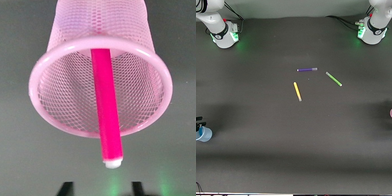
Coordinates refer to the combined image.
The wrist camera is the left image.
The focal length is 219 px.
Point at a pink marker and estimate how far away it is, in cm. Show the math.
Pixel: (106, 113)
Opposite edges: (97, 109), (117, 107)
Apparent size = sqrt((117 - 97)^2 + (109 - 107)^2) = 20 px
Physical size: about 1.5 cm
Distance = focal length * physical size / apparent size = 219 * 1.5 / 20 = 16.4 cm
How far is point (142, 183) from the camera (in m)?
0.528
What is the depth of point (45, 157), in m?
0.404
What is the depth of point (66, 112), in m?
0.171
